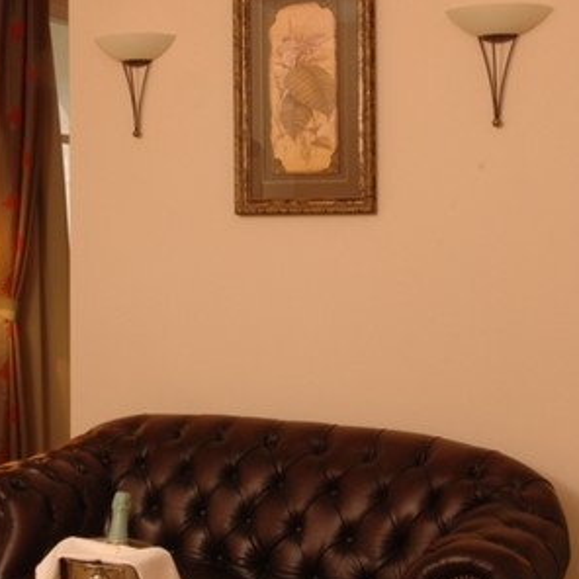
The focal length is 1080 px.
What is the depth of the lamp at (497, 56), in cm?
312.3
